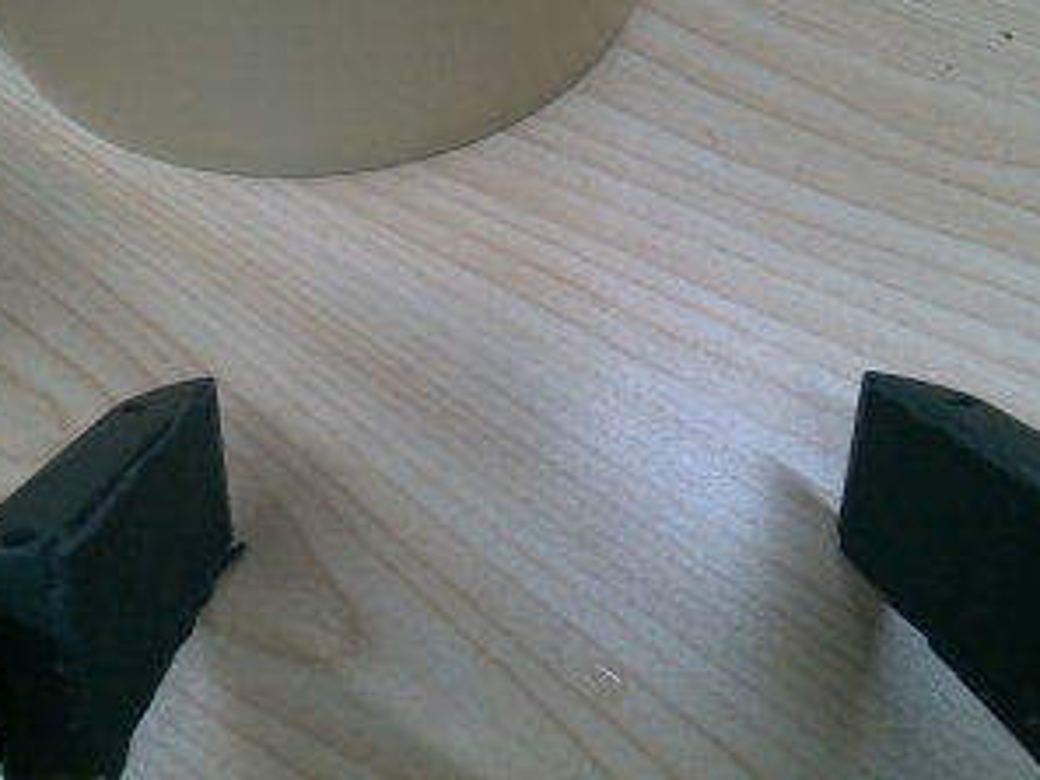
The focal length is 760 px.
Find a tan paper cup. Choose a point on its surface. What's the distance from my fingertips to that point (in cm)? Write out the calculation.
Where the fingertips would meet: pixel (527, 418), depth: about 11.2 cm
Tan paper cup: pixel (243, 54), depth: about 10.7 cm
Ahead = object depth - fingertip depth = 10.7 - 11.2 = -0.5 cm
Right of the fingertips: about -4.1 cm
Down from the fingertips: about -5.2 cm
Distance = sqrt(ahead^2 + right^2 + down^2) = sqrt((-0.5)^2 + (-4.1)^2 + (-5.2)^2) = 6.6 cm
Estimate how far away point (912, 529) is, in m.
0.078
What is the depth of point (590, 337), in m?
0.116
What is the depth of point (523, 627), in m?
0.096
